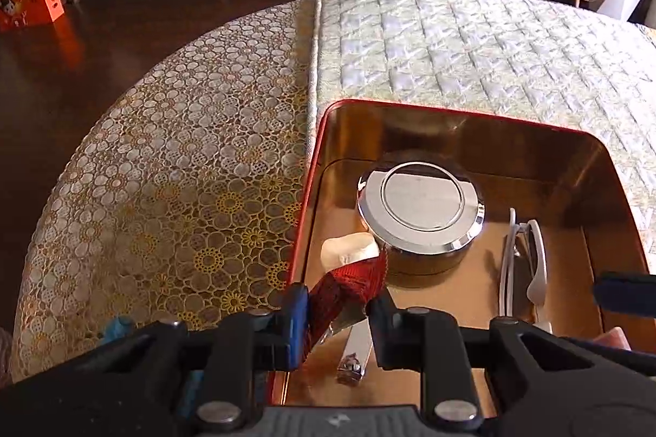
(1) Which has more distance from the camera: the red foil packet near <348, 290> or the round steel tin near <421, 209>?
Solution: The round steel tin
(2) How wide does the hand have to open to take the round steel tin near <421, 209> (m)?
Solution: 0.07 meters
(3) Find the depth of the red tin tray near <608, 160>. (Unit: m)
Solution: 0.21 meters
